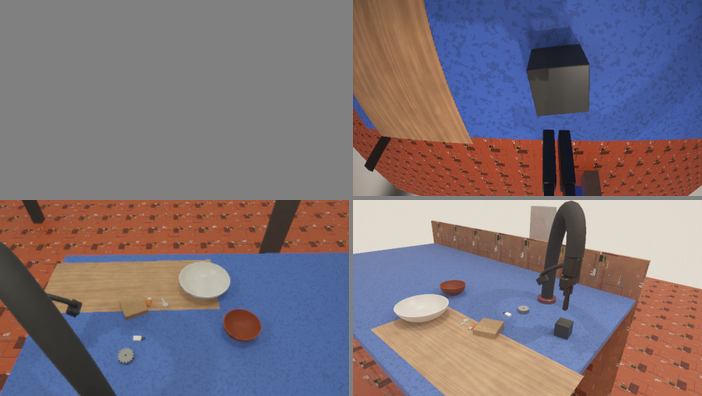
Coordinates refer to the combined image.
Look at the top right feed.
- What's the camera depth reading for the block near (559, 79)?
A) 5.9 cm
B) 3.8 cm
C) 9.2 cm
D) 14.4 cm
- D) 14.4 cm
